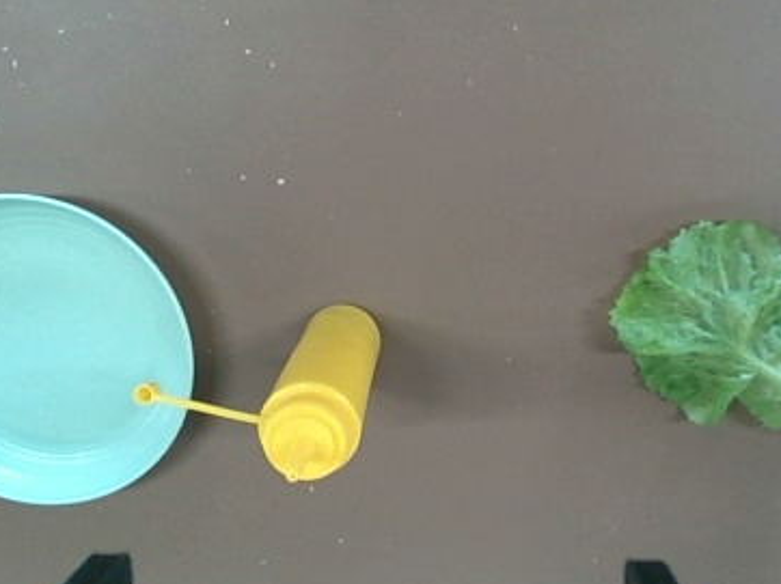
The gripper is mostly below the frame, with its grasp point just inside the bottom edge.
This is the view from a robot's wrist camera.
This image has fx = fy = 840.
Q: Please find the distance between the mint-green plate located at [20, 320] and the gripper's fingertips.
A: Approx. 437 mm
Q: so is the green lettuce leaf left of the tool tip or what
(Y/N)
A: N
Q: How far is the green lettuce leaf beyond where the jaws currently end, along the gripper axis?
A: Approx. 332 mm
